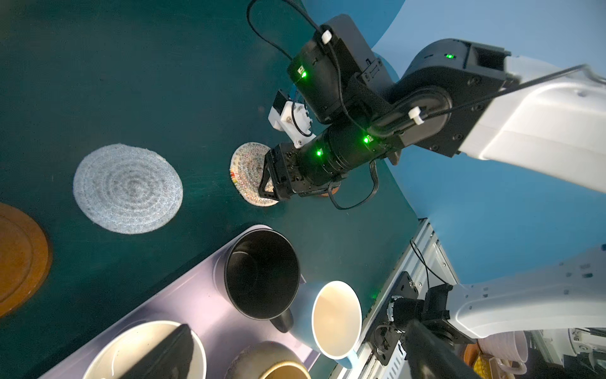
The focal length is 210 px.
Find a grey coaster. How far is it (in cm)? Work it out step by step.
Pixel: (127, 188)
Opposite edges: (119, 233), (136, 147)
Size in pixels = √((136 − 119)² + (233 − 147)²) = 88 px
Real size ≈ 10.2 cm
Depth = focal length × real size ÷ size in pixels = 210 × 10.2 ÷ 88 = 24.3 cm
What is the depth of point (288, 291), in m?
0.248
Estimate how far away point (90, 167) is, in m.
0.241
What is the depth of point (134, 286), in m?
0.244
